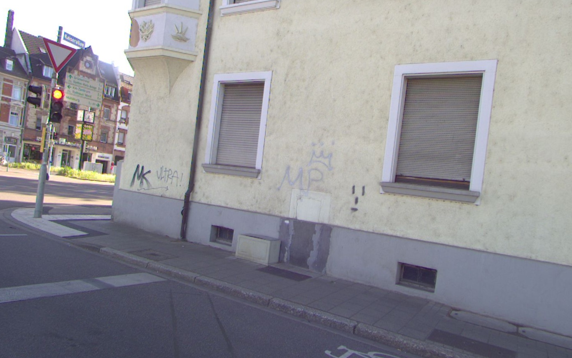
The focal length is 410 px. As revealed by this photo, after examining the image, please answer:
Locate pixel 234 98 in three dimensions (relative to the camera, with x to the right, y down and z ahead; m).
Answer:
(-1.10, -1.66, 8.79)

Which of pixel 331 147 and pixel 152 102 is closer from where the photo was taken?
pixel 331 147

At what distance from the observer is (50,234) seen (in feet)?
27.6

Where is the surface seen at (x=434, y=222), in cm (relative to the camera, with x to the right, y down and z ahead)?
(233, 66, 640)

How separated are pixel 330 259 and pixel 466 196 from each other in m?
2.47

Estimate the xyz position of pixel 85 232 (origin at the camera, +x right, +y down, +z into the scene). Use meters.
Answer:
(-4.40, 1.13, 8.90)

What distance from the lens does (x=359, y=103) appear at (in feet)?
23.5

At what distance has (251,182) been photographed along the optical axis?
8250 mm

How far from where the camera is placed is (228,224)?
330 inches

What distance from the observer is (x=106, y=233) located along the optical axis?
29.4ft

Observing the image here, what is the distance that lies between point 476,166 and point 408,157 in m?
1.08

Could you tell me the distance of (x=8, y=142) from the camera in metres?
53.5

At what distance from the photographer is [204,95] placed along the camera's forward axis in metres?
9.07

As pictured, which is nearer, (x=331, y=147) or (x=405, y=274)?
(x=405, y=274)

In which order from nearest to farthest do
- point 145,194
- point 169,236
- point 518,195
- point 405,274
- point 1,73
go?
1. point 518,195
2. point 405,274
3. point 169,236
4. point 145,194
5. point 1,73

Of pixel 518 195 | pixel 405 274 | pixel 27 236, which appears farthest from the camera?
pixel 27 236

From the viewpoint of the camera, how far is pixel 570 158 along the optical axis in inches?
219

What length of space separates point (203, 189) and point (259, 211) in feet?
5.19

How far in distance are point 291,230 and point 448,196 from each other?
284 cm

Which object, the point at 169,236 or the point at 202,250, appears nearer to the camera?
the point at 202,250

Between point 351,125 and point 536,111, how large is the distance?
9.09 feet

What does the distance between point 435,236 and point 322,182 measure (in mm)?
2153

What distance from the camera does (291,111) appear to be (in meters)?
7.88
